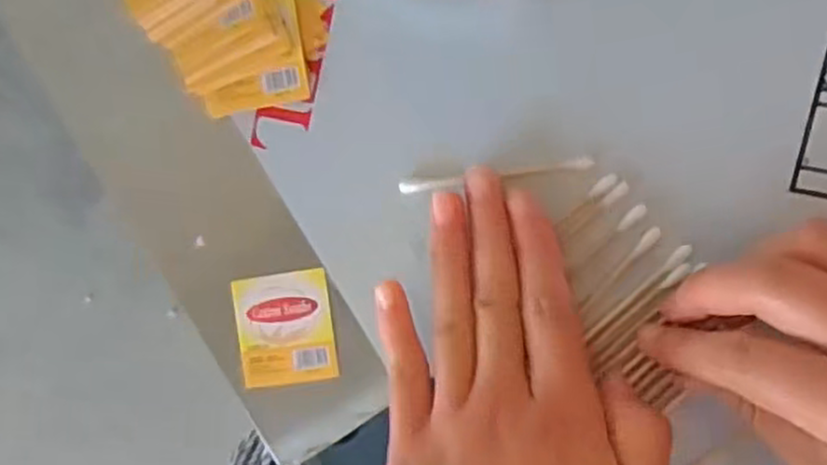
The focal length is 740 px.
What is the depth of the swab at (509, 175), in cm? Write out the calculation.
Endpoints: (398, 187), (596, 165)
Physical size ≈ 7.2 cm
Size in pixels = √((596 − 398)² + (187 − 165)²) = 199 px
Depth = focal length × physical size / size in pixels = 740 × 7.2 / 199 = 26.8 cm
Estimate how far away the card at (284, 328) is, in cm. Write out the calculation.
Endpoints: (277, 273), (292, 385)
Physical size ≈ 4.5 cm
Size in pixels = √((292 − 277)² + (385 − 273)²) = 113 px
Depth = focal length × physical size / size in pixels = 740 × 4.5 / 113 = 29.5 cm
